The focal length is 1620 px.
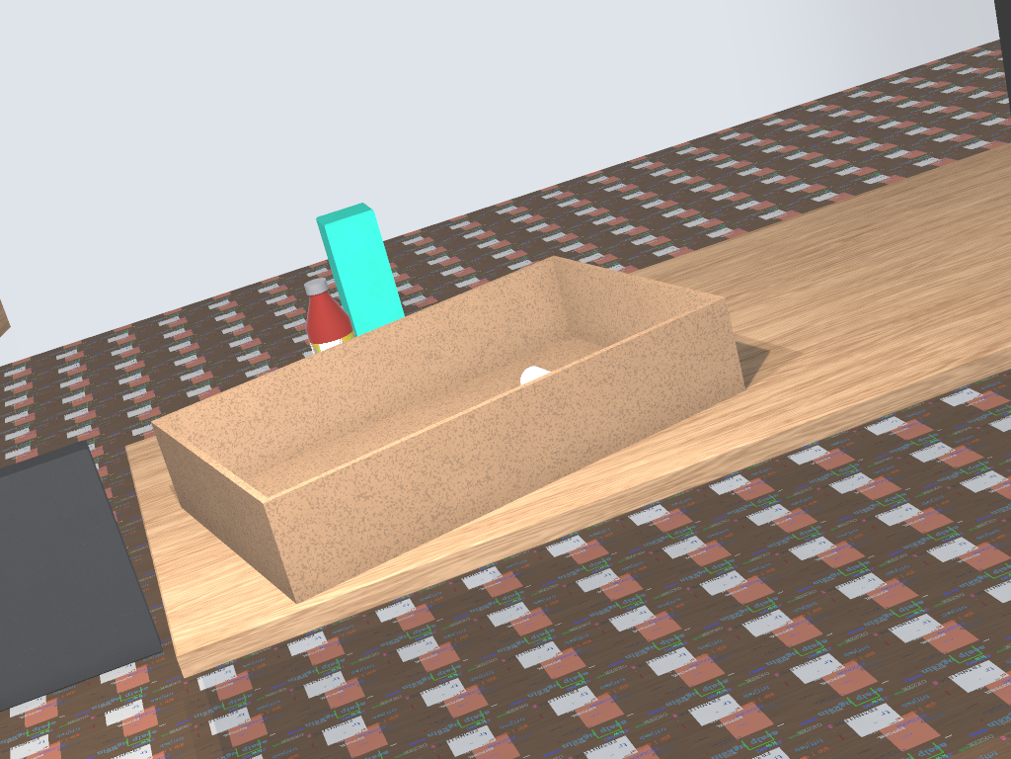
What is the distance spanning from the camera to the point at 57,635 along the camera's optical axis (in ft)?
11.533

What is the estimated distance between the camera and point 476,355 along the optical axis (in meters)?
2.195

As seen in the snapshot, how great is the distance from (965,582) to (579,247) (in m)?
2.926

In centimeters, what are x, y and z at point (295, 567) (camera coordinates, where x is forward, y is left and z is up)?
(169.0, 21.9, -19.7)

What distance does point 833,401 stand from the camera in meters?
1.835

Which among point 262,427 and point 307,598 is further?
point 262,427

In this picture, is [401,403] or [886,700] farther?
[886,700]

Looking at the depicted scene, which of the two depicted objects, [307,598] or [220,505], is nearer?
[307,598]

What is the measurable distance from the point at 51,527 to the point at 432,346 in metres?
1.595

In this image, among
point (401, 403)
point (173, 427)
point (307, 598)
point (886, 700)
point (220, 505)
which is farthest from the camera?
point (886, 700)

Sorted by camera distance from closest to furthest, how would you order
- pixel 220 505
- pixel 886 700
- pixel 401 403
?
1. pixel 220 505
2. pixel 401 403
3. pixel 886 700

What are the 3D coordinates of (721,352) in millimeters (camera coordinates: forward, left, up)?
(1903, -254, 32)

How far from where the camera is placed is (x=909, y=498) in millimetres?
3383

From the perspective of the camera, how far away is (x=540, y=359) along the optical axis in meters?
2.208

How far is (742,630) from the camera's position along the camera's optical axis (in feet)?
10.051

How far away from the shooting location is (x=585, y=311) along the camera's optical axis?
219.5 cm

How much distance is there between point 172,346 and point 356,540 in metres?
4.322

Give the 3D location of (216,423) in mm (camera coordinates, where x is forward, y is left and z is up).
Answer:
(2035, 364, -55)

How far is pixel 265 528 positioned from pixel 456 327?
1.846 feet

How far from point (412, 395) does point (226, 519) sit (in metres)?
0.400

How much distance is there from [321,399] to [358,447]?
8.3cm

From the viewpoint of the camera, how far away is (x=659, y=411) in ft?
6.154

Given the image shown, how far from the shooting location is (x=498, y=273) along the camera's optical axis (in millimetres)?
5714
